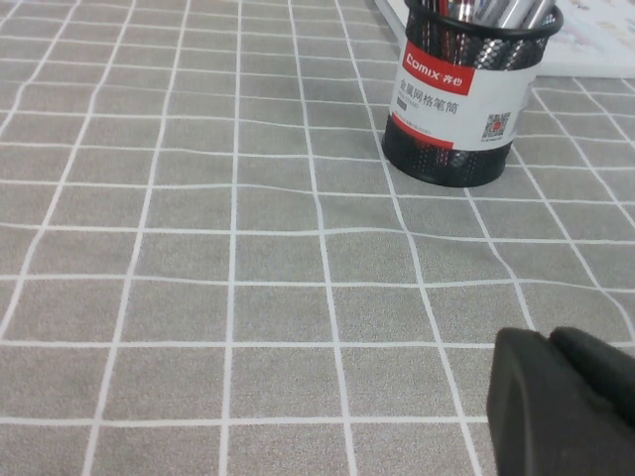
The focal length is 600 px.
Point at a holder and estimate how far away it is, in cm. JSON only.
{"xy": [457, 108], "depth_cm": 33.0}
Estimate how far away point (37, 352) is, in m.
0.26
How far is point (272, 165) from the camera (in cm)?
37.0
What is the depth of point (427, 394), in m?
0.24
